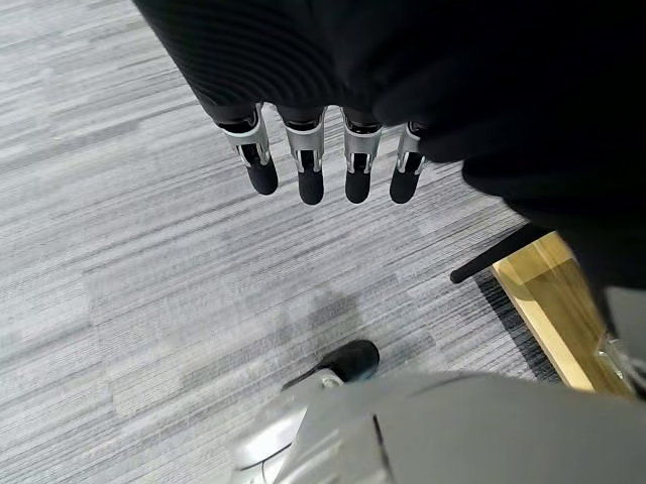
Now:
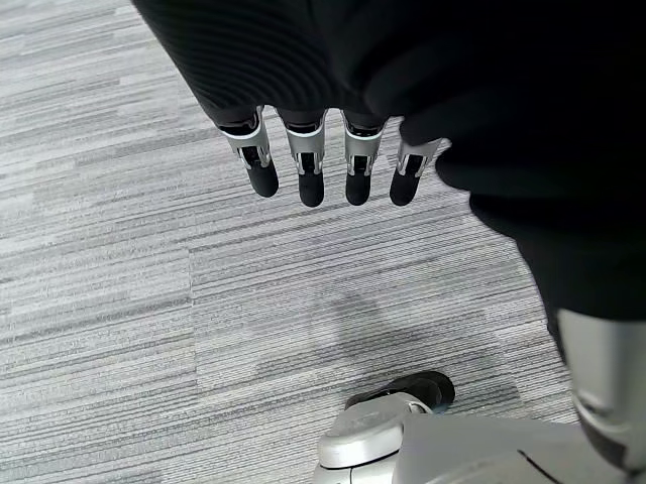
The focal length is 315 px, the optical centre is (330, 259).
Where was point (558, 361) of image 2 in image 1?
[463, 305]
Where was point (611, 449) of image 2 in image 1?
moved
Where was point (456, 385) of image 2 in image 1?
[380, 348]
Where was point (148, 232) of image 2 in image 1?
[30, 262]
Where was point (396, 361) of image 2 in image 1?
[323, 339]
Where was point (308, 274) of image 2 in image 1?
[223, 273]
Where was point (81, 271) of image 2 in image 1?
out of view
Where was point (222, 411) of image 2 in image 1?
[150, 435]
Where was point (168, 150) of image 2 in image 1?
[38, 168]
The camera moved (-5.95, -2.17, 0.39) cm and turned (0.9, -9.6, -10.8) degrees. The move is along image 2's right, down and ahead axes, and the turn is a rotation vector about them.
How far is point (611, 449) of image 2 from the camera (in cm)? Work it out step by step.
Same point in image 1: it moved, so can't triangulate
Depth by eye ≈ 10.8 cm
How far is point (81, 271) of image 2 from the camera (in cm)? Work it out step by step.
Same point in image 1: out of view, so can't triangulate
Depth by eye ≈ 60.3 cm
